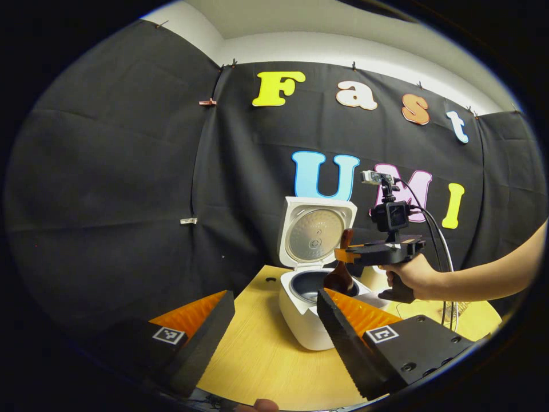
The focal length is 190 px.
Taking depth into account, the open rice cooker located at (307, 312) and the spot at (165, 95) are 1018 mm apart.
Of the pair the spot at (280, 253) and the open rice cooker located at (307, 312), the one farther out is the spot at (280, 253).
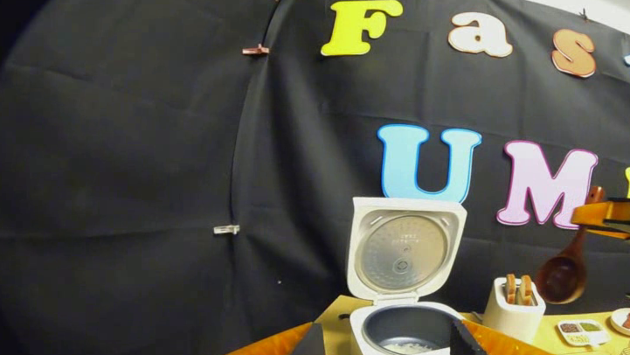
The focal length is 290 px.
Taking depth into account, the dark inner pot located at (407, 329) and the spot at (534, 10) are 1314 mm apart.
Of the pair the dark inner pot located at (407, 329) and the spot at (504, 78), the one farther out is the spot at (504, 78).
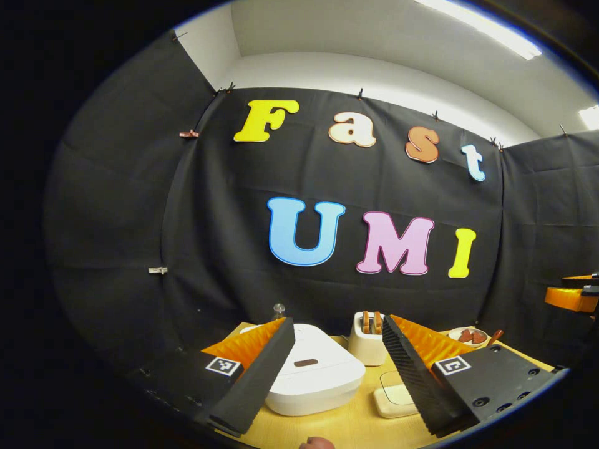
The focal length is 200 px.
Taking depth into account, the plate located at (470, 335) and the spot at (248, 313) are 1038 mm apart.
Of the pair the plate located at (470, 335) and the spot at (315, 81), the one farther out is the spot at (315, 81).
